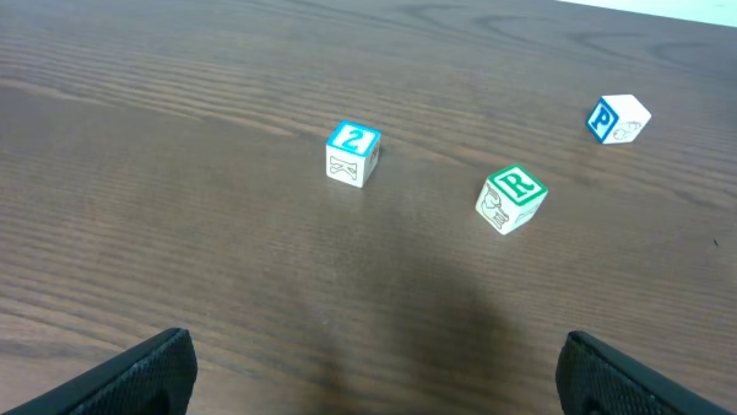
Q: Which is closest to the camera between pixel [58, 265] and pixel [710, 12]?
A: pixel [58, 265]
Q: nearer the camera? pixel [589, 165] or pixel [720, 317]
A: pixel [720, 317]
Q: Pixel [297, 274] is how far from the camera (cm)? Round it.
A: 24
